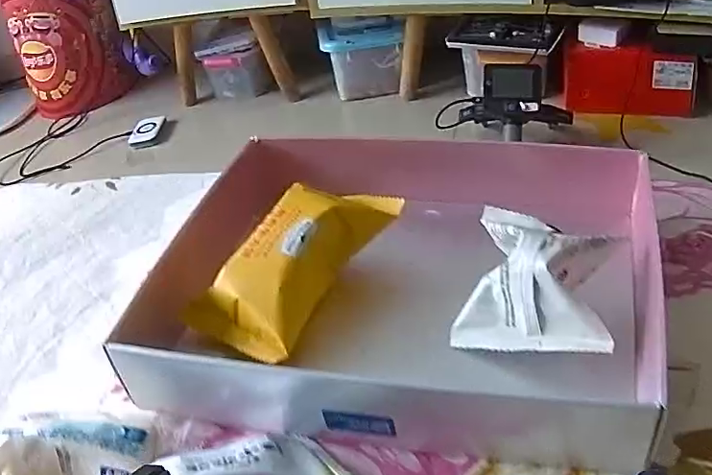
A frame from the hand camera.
To end up at the pink box @ (461, 413), should the yellow packet @ (263, 296) be nudged left or right? -> right
right or left: where does the white packet @ (525, 304) have to go to get to the yellow packet @ (263, 296)? -> left
In the wrist camera image, which vertical direction is the pink box @ (461, 413) from the yellow packet @ (263, 296)? Reply with down or up. -> down
